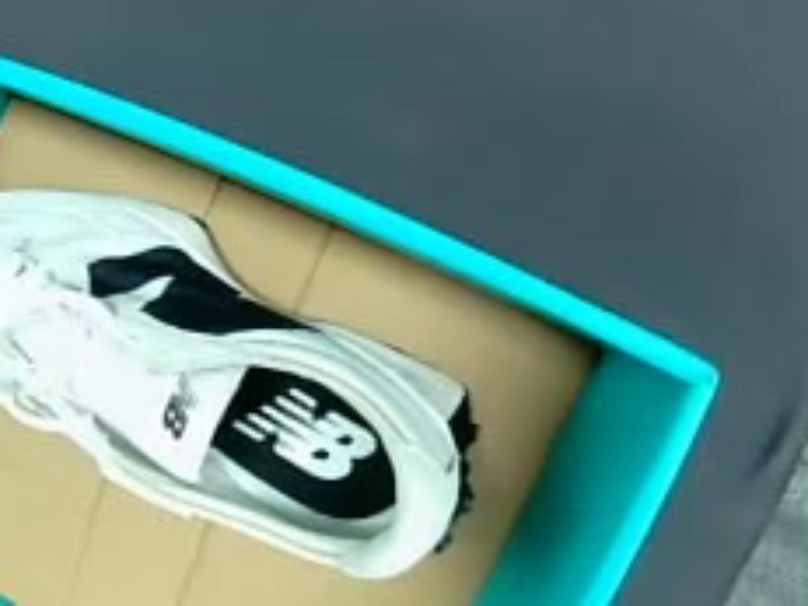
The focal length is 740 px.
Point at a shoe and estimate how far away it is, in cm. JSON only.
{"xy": [96, 313], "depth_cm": 26.7}
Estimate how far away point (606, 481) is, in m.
0.270
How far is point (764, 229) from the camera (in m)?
0.355
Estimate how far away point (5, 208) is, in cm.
30.9
